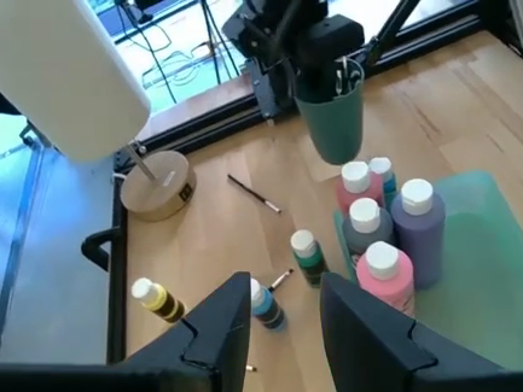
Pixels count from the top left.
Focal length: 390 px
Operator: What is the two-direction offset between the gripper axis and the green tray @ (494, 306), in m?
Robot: I'd say 0.262 m to the right and 0.181 m down.
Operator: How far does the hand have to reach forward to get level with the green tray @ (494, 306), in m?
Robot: 0.276 m forward.
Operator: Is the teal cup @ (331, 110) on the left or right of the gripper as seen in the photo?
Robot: Right, that's it.
